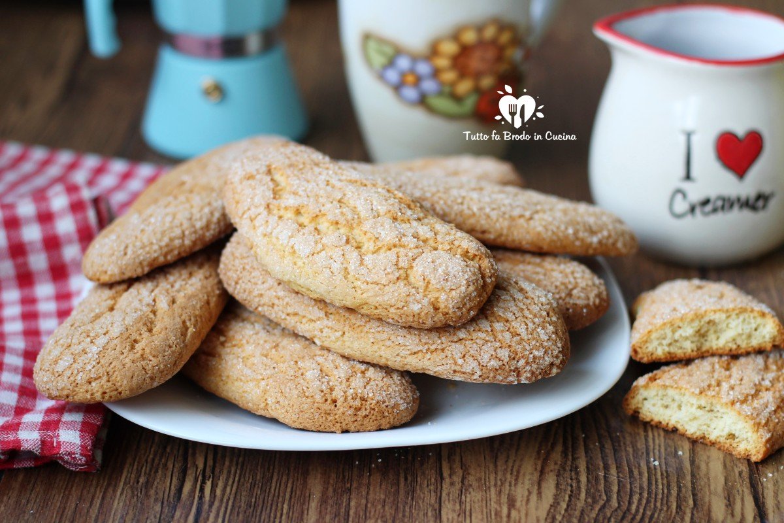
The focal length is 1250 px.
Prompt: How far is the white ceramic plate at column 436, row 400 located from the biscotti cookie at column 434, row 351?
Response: 1.4 inches

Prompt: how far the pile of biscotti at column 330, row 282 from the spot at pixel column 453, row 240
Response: 1.7 inches

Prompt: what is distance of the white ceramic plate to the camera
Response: 16.4 inches

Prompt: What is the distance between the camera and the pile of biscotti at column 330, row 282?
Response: 15.1 inches

